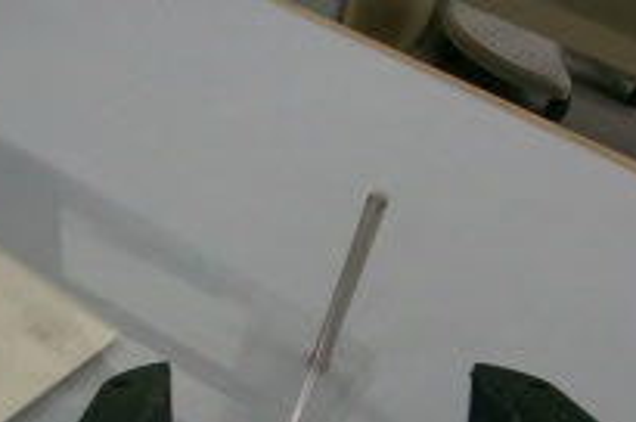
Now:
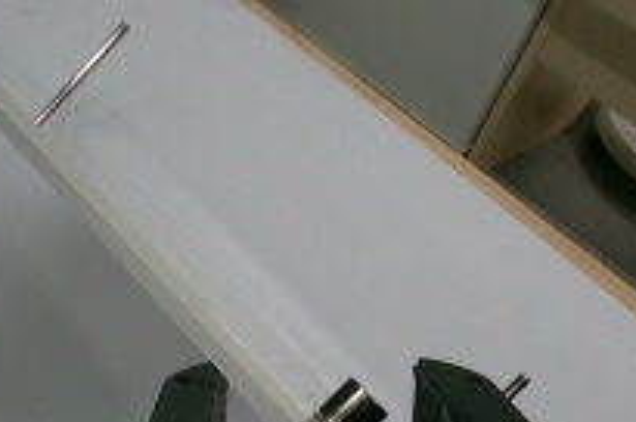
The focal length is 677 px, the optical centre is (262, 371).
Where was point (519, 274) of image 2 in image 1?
[394, 101]
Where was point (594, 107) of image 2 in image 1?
[440, 9]
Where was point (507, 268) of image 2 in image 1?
[378, 97]
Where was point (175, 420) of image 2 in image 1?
on the gripper
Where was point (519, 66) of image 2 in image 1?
out of view
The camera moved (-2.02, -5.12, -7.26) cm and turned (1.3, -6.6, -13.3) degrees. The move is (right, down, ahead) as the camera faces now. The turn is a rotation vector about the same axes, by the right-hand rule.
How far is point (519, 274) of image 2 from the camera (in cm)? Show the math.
Same point in image 1: (394, 101)
Lens distortion: small
With the camera's turn undone = (394, 101) rotated by (-1.3, 6.6, 13.3) degrees = (534, 157)
Parallax in y = 157 − 274 = -117 px
Pixels from centre = 157 − 371 = -214 px
Depth = (focal length × move down − pixels from centre × move ahead) / parallax = (677 × (-5.12) − (-214) × (-7.26)) / (-117) = (-3466.24 − 1553.64) / (-117) = -5019.88 / (-117) = 42.9 cm
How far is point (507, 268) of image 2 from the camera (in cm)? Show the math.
Same point in image 1: (378, 97)
Lens distortion: small
With the camera's turn undone = (378, 97) rotated by (-1.3, 6.6, 13.3) degrees = (519, 150)
Parallax in y = 150 − 268 = -118 px
Pixels from centre = 150 − 371 = -221 px
Depth = (focal length × move down − pixels from centre × move ahead) / parallax = (677 × (-5.12) − (-221) × (-7.26)) / (-118) = (-3466.24 − 1604.46) / (-118) = -5070.7 / (-118) = 43.0 cm
